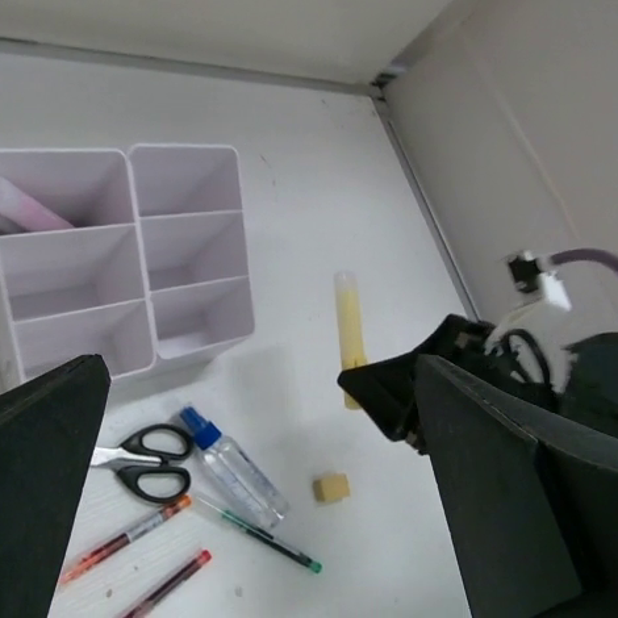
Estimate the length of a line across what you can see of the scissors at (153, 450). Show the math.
Real size ~ 6.2 cm
Endpoints: (129, 489), (170, 425)
Size in the image = sqrt((170 - 129)**2 + (489 - 425)**2) = 76 px
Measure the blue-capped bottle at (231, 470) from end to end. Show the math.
Real size ~ 12.9 cm
Endpoints: (181, 412), (277, 523)
Size in the image = sqrt((277 - 181)**2 + (523 - 412)**2) = 147 px
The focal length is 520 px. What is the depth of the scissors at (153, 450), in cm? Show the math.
Depth = focal length * real size / size in the image = 520 * 6.2 / 76 = 42.4 cm
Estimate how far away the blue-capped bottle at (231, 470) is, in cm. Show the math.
Depth = focal length * real size / size in the image = 520 * 12.9 / 147 = 45.6 cm
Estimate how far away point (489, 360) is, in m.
0.34
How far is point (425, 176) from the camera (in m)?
0.86
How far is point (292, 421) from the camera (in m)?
0.52
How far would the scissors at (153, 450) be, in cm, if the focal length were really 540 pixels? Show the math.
Depth = focal length * real size / size in the image = 540 * 6.2 / 76 = 44.1 cm
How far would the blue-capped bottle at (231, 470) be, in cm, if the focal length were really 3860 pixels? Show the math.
Depth = focal length * real size / size in the image = 3860 * 12.9 / 147 = 338.7 cm
